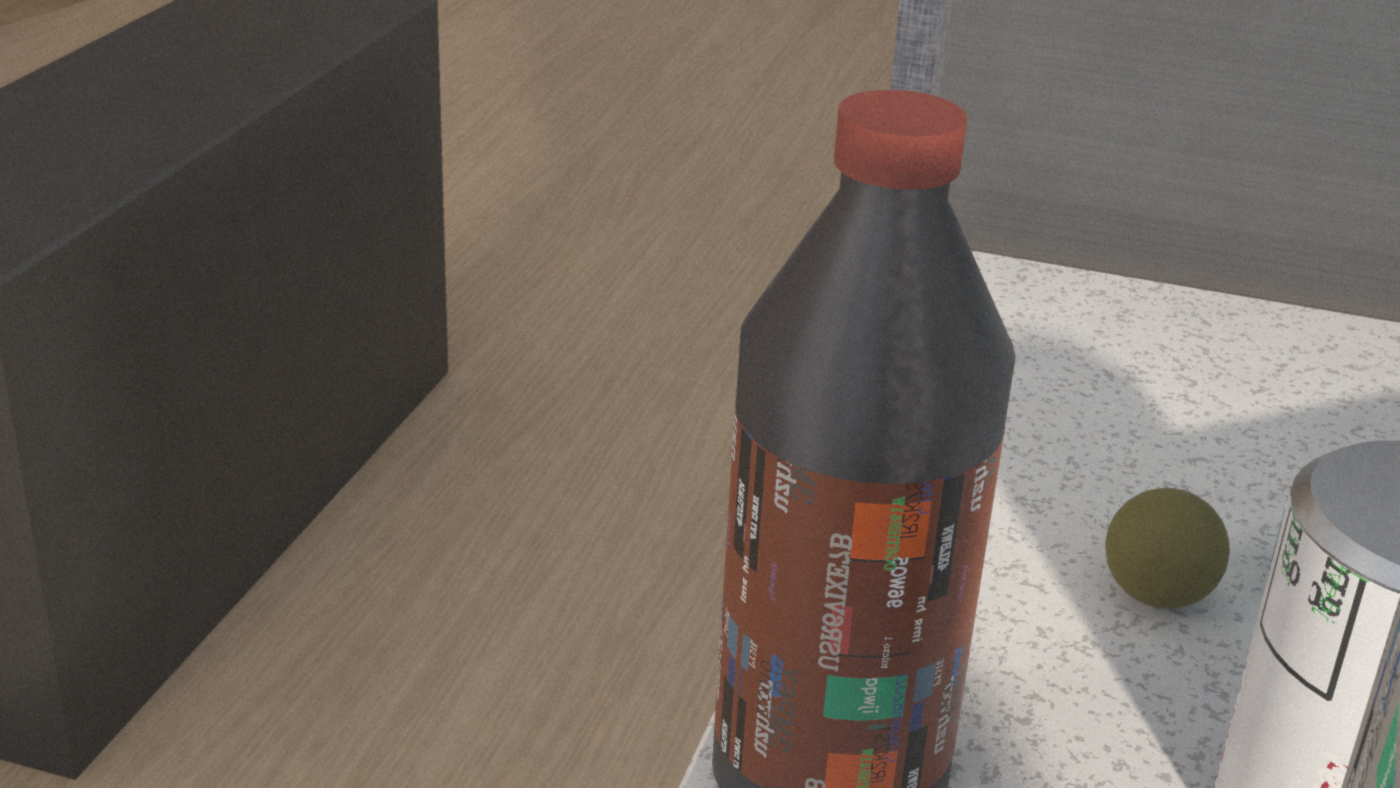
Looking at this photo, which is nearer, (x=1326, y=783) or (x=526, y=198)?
(x=1326, y=783)

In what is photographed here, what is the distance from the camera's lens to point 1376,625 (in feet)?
1.372

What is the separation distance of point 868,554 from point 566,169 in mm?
2382

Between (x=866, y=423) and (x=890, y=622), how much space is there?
2.32 inches

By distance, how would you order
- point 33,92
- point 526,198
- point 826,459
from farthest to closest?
point 526,198, point 33,92, point 826,459

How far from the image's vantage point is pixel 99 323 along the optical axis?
4.672 feet

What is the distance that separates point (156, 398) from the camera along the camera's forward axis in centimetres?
152.9

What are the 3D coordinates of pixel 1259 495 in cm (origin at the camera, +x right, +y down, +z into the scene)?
(20.7, 3.8, 64.3)

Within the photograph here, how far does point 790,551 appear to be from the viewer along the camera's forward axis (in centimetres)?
43.3

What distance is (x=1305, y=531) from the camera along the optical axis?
43.2cm

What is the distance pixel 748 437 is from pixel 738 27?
10.090ft

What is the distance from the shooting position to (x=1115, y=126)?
811 millimetres

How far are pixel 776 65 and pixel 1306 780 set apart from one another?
2.878 metres

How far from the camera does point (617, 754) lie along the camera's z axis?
62.45 inches

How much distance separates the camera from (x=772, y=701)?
18.04 inches

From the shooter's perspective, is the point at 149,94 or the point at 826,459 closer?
the point at 826,459

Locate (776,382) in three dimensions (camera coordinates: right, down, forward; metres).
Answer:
(0.018, -0.003, 0.416)

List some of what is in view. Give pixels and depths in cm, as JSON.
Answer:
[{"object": "ball", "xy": [1167, 548], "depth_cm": 55.5}]
